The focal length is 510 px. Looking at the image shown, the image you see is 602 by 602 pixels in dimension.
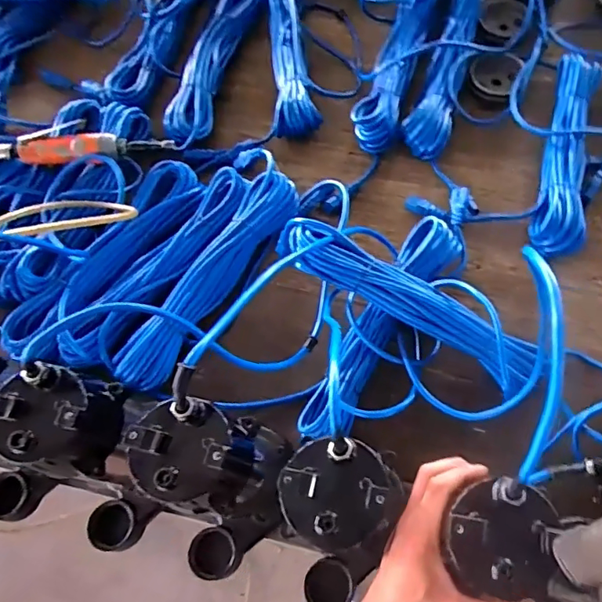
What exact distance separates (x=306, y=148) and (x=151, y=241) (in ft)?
0.940

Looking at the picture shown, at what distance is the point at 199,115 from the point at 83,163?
7.57 inches

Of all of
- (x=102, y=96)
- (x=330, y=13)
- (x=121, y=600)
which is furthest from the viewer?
(x=121, y=600)

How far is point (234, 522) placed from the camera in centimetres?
57.4

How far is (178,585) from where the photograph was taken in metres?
1.268

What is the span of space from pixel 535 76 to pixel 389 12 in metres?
0.293

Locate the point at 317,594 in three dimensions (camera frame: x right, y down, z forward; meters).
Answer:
(0.020, 0.313, 0.521)

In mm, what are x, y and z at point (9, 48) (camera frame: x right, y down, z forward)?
(-518, -450, 1035)

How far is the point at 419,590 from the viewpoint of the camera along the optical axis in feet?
1.203

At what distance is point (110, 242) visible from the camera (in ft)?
2.454

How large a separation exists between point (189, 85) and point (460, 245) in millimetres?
518

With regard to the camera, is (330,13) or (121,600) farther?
(121,600)

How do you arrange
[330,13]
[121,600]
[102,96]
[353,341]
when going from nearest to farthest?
1. [353,341]
2. [102,96]
3. [330,13]
4. [121,600]

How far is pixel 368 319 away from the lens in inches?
25.23

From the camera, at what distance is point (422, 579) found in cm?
36.8

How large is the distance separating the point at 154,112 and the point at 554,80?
0.656 m

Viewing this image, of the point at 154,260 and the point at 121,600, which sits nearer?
the point at 154,260

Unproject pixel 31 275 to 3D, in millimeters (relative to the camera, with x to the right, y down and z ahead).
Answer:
(-357, -30, 743)

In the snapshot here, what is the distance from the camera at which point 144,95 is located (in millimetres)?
905

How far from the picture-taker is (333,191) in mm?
775

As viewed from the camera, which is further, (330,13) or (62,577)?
(62,577)

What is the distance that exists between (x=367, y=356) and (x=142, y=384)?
29.2 cm

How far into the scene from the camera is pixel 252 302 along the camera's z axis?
2.304 ft
